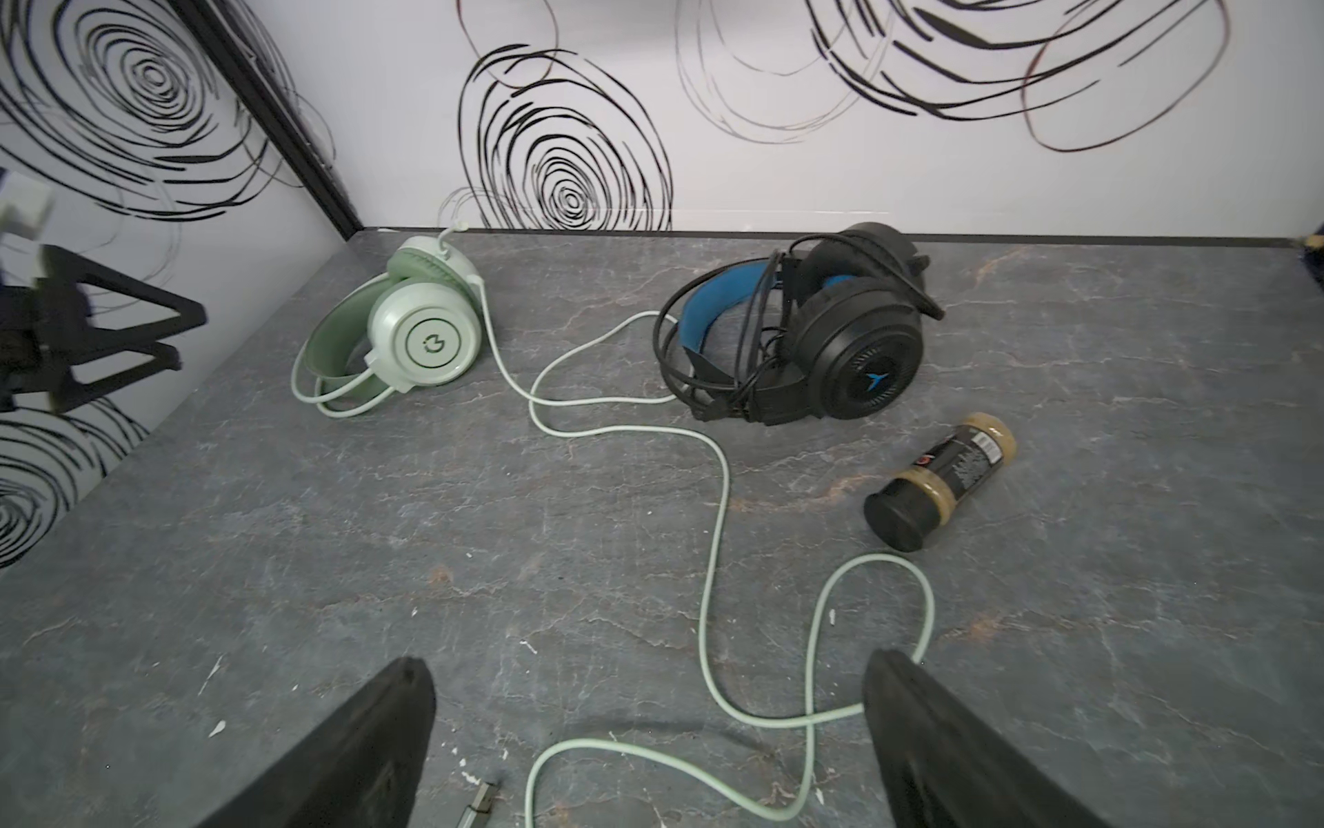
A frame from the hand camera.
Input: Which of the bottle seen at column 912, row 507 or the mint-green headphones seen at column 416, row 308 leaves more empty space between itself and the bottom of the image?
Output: the mint-green headphones
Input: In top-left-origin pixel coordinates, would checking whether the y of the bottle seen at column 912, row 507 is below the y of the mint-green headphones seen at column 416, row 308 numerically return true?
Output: no
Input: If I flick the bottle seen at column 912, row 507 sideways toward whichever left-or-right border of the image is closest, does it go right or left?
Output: right
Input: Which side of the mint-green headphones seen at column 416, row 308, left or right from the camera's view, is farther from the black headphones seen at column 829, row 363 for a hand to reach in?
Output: left
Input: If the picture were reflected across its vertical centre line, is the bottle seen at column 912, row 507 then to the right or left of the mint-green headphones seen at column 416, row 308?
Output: left
